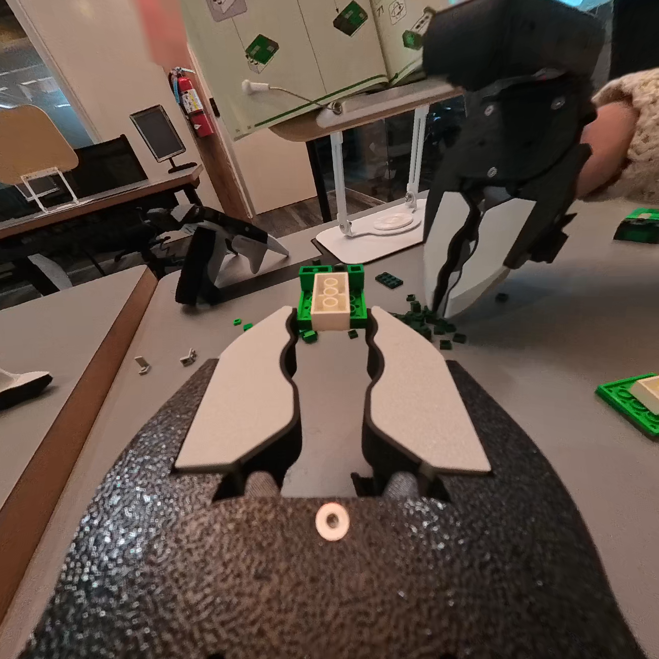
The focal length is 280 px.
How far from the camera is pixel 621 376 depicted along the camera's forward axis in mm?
173

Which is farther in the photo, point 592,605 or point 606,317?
point 606,317

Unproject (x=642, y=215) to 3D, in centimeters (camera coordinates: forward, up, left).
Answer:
(28.0, 11.6, -31.7)

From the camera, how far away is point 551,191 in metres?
0.165

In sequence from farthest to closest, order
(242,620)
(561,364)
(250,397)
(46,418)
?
(46,418)
(561,364)
(250,397)
(242,620)

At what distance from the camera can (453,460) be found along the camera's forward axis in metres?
0.064

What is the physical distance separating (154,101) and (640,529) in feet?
12.917

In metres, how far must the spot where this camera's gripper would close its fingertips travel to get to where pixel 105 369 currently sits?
0.267

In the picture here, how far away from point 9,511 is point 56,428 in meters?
0.058

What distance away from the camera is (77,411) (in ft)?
0.750

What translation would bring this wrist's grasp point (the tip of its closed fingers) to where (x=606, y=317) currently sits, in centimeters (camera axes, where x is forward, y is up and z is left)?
(6.8, 0.0, -21.2)

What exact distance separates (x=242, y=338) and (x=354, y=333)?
163 mm

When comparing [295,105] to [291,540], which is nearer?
[291,540]

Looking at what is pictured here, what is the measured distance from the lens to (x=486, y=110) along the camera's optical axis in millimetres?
189

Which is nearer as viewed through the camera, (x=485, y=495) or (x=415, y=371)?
(x=485, y=495)

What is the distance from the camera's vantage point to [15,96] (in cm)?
253.8

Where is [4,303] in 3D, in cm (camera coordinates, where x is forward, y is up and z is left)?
(281.5, 26.0, 330.4)

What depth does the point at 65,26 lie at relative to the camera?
2.329 m

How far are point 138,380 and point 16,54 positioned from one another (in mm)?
4139

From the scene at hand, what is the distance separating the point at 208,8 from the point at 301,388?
13.56 inches

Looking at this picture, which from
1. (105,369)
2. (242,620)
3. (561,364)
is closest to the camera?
(242,620)

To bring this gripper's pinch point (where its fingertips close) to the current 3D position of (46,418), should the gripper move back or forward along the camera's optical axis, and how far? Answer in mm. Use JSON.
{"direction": "forward", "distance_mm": 68}

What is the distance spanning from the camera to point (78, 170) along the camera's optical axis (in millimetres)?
1978

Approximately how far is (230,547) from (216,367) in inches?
2.11

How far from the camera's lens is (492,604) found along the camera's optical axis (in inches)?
1.61

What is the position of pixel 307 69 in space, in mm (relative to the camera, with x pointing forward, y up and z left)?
(273, 256, 22)

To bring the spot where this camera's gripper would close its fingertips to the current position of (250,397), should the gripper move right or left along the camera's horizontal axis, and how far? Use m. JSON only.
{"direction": "left", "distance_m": 0.023}
